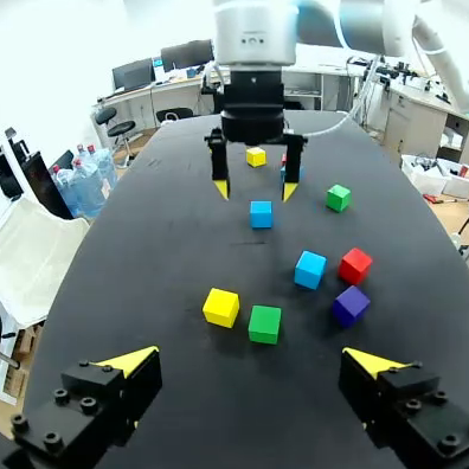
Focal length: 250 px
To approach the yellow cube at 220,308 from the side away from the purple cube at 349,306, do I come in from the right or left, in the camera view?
Left
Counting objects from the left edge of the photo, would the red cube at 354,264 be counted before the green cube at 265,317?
No
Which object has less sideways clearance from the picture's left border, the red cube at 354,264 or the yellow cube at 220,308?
The yellow cube
